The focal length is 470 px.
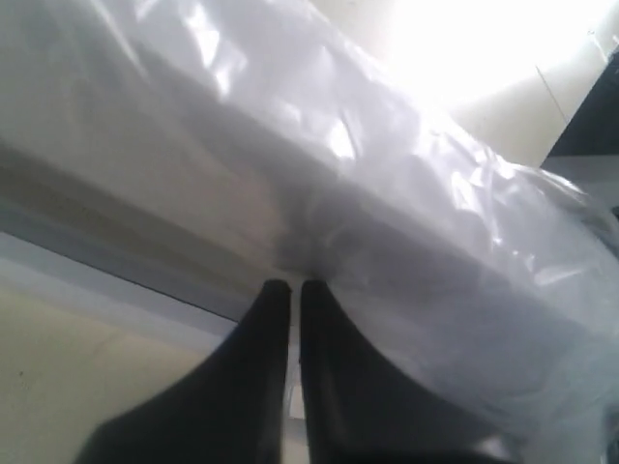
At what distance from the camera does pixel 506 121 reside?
0.633 meters

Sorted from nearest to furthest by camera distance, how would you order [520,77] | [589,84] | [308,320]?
[308,320], [520,77], [589,84]

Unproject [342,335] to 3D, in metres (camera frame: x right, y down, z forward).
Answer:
(0.006, 0.023, 0.087)

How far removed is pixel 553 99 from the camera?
28.62 inches

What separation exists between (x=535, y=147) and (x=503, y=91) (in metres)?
0.088

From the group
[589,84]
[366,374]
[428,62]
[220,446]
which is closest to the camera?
[220,446]

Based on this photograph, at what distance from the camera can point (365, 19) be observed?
52.5cm

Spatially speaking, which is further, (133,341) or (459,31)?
(459,31)

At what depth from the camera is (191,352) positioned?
31.4 cm

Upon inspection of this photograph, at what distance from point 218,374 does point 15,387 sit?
240mm

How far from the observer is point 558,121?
0.716m

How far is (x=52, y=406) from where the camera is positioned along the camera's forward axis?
264mm

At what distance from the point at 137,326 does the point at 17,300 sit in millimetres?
68

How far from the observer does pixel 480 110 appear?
0.606 m

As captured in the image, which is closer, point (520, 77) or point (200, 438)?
point (200, 438)

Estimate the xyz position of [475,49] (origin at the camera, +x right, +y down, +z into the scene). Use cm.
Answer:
(22.4, -21.5, 64.1)

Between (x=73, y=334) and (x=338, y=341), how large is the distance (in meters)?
0.246

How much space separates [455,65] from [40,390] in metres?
0.552

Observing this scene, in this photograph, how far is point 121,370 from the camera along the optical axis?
28.8 centimetres

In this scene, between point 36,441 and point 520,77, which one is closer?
point 36,441

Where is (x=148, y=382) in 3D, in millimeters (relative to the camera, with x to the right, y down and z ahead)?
(-98, 105, 294)

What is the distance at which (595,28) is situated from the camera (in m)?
0.917
